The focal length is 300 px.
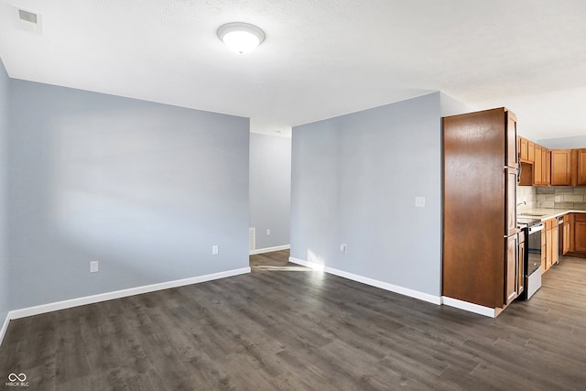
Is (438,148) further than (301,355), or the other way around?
(438,148)

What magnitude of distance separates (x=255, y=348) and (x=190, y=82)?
108 inches

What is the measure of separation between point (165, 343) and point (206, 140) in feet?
9.16

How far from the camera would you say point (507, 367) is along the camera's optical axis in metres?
2.25

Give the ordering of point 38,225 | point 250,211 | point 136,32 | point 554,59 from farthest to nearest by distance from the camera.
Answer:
point 250,211 > point 38,225 > point 554,59 > point 136,32

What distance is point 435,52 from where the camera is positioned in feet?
8.18

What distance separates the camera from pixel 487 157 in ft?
10.4

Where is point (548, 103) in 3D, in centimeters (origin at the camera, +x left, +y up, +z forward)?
(-340, 122, 396)

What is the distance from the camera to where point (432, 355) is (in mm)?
2410

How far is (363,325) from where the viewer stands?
2953 mm

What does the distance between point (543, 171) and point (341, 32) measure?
590cm

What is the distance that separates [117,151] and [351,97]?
9.79 ft

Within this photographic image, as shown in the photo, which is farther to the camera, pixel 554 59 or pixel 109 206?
pixel 109 206

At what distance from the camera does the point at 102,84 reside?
3311 millimetres

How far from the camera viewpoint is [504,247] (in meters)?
3.09

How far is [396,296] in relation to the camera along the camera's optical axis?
3.76 meters

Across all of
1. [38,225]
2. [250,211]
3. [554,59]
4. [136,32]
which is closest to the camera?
[136,32]

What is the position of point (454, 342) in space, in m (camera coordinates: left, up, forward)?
(-1.43, -1.29, 2.62)

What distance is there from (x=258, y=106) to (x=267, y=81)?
0.99 meters

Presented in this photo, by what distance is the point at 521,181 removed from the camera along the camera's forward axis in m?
5.50

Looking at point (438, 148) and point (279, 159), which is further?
point (279, 159)

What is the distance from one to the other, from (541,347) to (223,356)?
2.68 meters

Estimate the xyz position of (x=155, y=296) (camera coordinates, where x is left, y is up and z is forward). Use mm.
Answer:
(1744, -1275, 3764)
